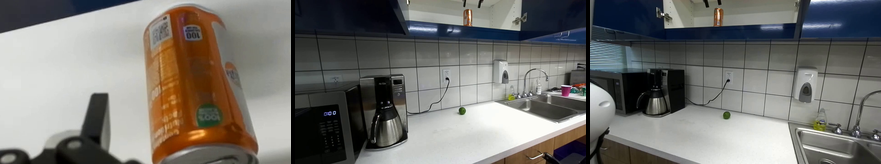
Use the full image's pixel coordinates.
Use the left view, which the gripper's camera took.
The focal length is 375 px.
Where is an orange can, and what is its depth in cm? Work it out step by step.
Position in the image: (195, 83)
Edge pixels: (147, 99), (243, 93)
Span in the image = √((243 - 147)² + (99 - 93)²) = 96 px
Actual span ≈ 5.5 cm
Depth = focal length × actual span / span in the image = 375 × 5.5 / 96 = 21.5 cm
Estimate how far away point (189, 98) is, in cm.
20.3
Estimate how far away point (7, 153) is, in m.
0.11
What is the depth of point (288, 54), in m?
0.28
